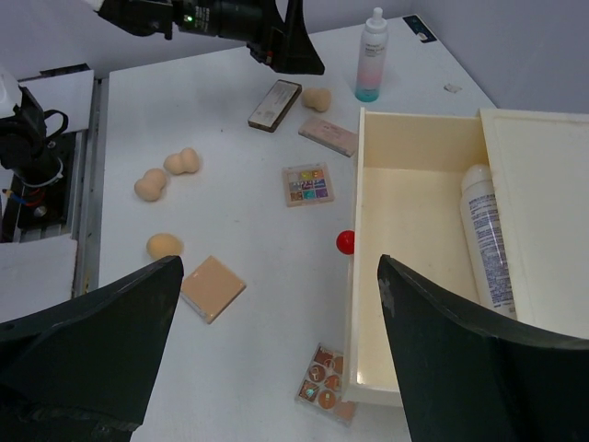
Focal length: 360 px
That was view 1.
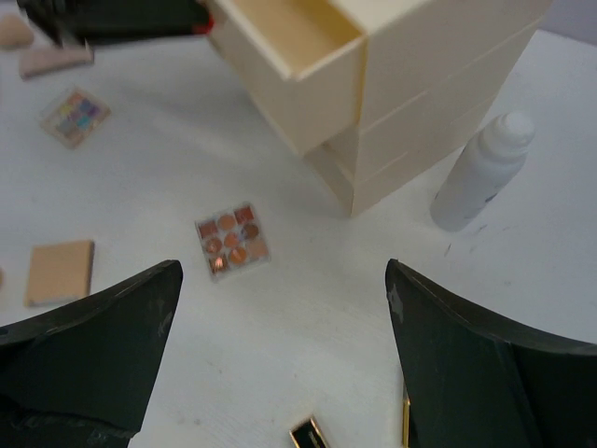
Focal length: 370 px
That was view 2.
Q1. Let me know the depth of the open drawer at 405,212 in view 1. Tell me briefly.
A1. It's about 13.0 inches away.

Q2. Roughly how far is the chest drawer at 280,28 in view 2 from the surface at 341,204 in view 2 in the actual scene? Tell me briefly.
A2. Somewhere around 7.3 inches.

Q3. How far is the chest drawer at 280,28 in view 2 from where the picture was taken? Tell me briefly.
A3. It's about 10.8 inches away.

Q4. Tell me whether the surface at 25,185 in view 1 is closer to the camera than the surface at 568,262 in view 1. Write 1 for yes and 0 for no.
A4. 0

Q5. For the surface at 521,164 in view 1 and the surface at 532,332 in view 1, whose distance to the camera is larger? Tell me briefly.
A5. It would be the surface at 521,164 in view 1.

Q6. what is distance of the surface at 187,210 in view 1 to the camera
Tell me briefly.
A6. 21.7 inches, roughly.

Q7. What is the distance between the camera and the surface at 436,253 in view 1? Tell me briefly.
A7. The surface at 436,253 in view 1 sits about 12.0 inches away.

